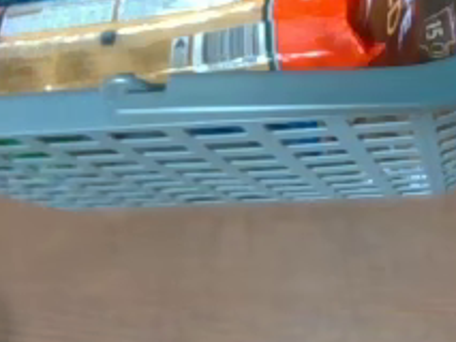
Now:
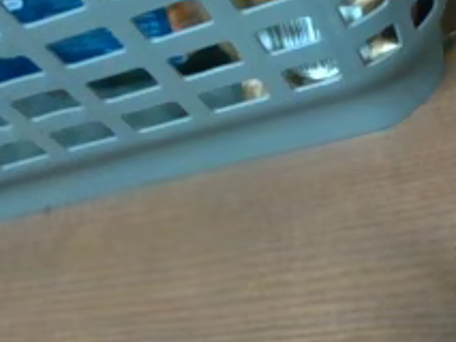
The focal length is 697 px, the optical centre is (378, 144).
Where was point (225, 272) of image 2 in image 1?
[340, 280]
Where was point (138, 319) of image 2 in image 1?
[285, 302]
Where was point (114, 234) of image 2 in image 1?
[255, 236]
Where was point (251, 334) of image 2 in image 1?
[361, 324]
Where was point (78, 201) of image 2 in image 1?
[220, 204]
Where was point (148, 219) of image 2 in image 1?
[279, 230]
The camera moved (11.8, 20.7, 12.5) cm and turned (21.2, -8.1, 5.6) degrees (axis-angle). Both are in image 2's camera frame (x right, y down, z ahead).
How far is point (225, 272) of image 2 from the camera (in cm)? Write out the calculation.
Match in image 1: (340, 280)
Lens distortion: small
With the camera's turn undone = (340, 280) rotated by (-21.2, 8.1, -5.6) degrees = (472, 583)
Parallax in y = 583 - 272 = 311 px
Pixels from centre = 583 - 144 = 439 px
Depth = (focal length * move down - pixels from centre * move ahead) / parallax = (697 * 20.7 - 439 * 12.5) / 311 = (14427.9 - 5487.5) / 311 = 8940.4 / 311 = 28.7 cm
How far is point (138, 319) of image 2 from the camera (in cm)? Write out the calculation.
Match in image 1: (285, 302)
Lens distortion: small
With the camera's turn undone = (285, 302) rotated by (-21.2, 8.1, -5.6) degrees = (410, 616)
Parallax in y = 616 - 319 = 297 px
Pixels from centre = 616 - 144 = 472 px
Depth = (focal length * move down - pixels from centre * move ahead) / parallax = (697 * 20.7 - 472 * 12.5) / 297 = (14427.9 - 5900) / 297 = 8527.9 / 297 = 28.7 cm
